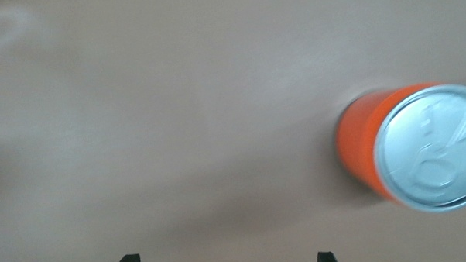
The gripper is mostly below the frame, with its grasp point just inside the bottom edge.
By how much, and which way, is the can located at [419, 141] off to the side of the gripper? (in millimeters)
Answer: 233mm to the right
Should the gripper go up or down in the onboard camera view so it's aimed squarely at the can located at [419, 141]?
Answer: up
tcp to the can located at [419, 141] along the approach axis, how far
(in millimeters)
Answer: 226mm
